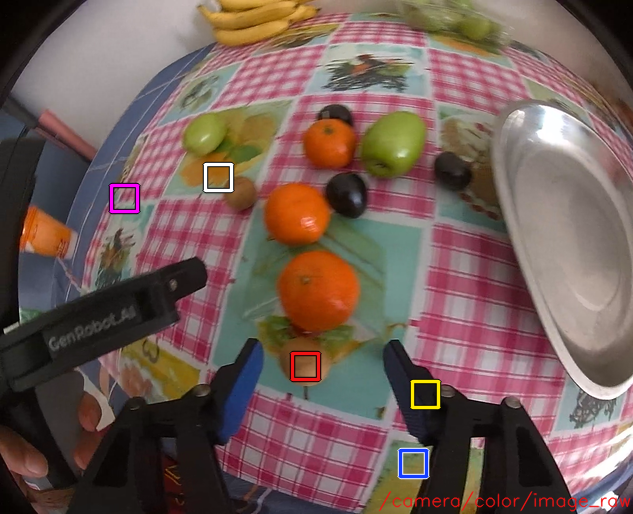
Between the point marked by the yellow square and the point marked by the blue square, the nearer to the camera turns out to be the point marked by the yellow square.
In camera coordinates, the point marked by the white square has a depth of 0.182 meters.
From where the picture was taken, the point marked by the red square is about 0.110 meters away.
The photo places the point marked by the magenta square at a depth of 0.227 meters.
